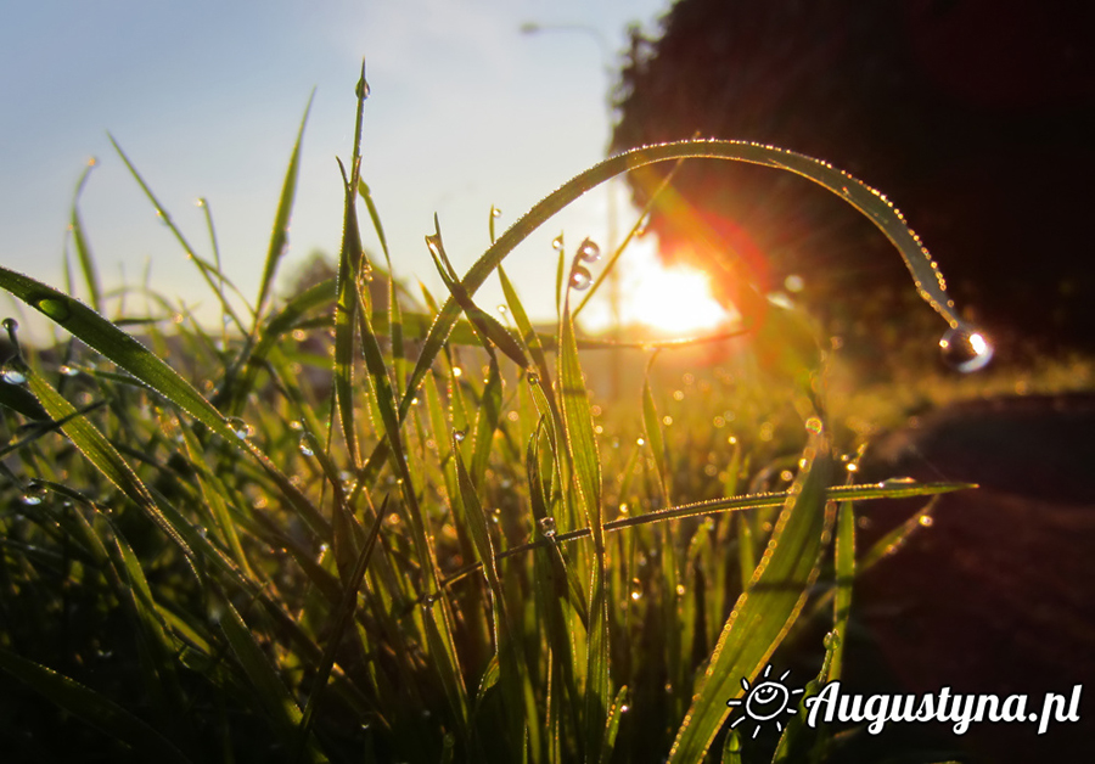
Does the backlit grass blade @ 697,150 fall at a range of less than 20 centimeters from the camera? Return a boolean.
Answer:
True
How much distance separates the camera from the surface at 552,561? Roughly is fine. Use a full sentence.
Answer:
The estimated depth of the surface at 552,561 from the camera is 12 centimeters.
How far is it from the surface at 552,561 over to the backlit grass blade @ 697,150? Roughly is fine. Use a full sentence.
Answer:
The direct distance between the surface at 552,561 and the backlit grass blade @ 697,150 works out to 6 centimeters.
